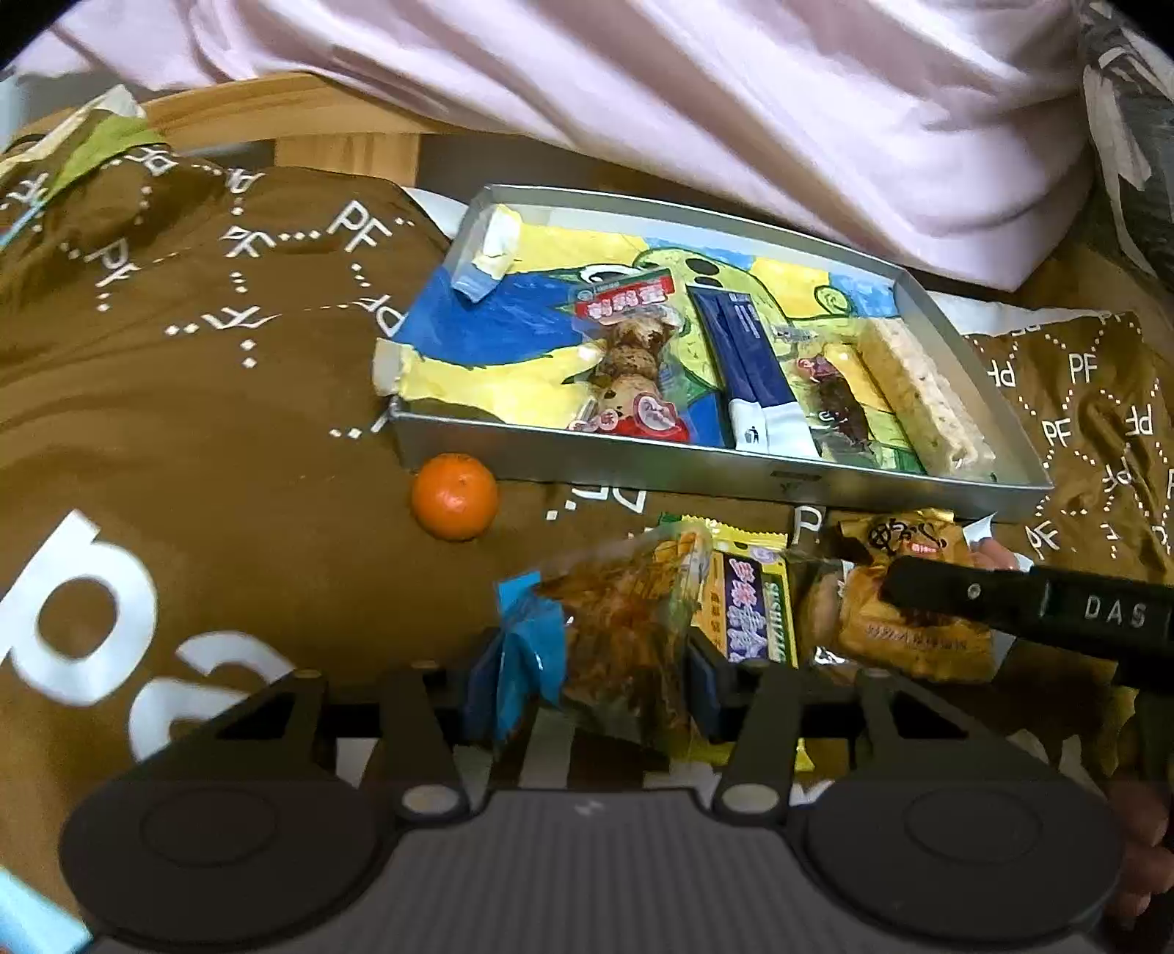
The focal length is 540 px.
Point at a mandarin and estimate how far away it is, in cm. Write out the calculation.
Position in the image: (456, 497)
Endpoints: (410, 497), (499, 497)
Apparent span = 499 - 410 = 89 px
Actual span ≈ 3.4 cm
Distance from the camera = focal length · actual span / apparent span = 540 · 3.4 / 89 = 20.6 cm
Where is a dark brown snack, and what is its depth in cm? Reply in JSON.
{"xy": [836, 404], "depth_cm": 27.4}
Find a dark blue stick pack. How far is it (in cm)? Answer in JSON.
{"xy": [749, 368], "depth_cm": 27.8}
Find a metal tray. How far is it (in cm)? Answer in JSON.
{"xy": [660, 470], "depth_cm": 22.1}
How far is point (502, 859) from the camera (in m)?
0.048
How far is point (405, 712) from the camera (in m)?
0.081
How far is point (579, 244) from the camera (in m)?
0.357
